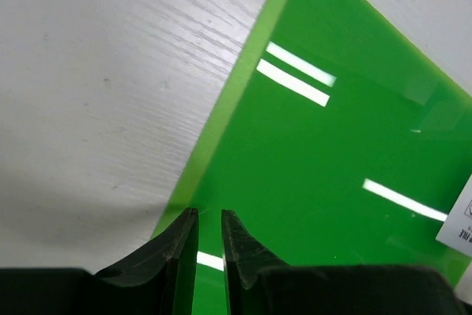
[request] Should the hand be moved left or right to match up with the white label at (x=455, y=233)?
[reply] Right.
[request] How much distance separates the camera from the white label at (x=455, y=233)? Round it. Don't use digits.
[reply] Ten inches.
